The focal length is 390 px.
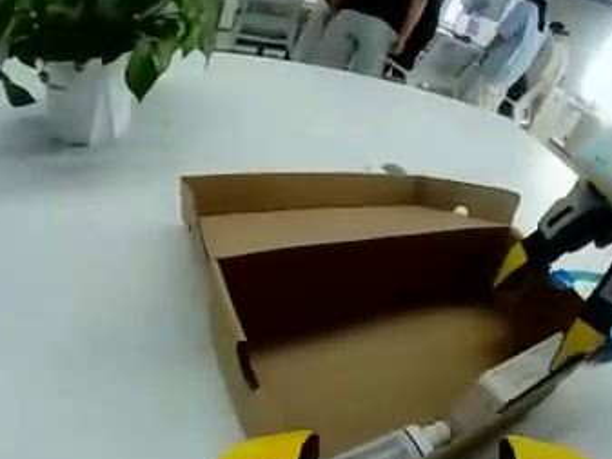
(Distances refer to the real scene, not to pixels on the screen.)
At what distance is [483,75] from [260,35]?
172.9 cm

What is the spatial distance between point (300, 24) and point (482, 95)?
1.535 metres

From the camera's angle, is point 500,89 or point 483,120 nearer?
point 483,120

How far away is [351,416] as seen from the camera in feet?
0.807

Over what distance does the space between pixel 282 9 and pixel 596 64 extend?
3954 millimetres

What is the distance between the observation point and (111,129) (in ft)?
1.595

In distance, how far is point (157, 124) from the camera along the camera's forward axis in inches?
21.55

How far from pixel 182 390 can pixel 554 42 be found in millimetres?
3507

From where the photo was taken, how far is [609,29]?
10.922 ft

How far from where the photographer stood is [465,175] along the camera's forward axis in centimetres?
63.7

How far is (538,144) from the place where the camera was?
997 mm

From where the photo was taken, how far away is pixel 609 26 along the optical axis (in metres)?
3.319

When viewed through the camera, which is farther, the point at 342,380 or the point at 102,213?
the point at 102,213

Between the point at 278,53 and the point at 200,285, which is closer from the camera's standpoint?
the point at 200,285

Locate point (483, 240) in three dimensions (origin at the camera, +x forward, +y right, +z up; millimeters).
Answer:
(334, 167, -9)

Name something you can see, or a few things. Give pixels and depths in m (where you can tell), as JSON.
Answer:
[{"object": "potted plant", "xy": [102, 17]}, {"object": "open shoe box", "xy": [356, 307], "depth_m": 0.319}, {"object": "narrow white carton", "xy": [534, 367], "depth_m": 0.229}, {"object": "silver tube", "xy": [389, 454], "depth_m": 0.200}]

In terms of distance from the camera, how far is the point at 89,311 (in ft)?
0.915

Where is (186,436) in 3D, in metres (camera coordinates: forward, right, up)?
(0.220, -0.088, -0.131)
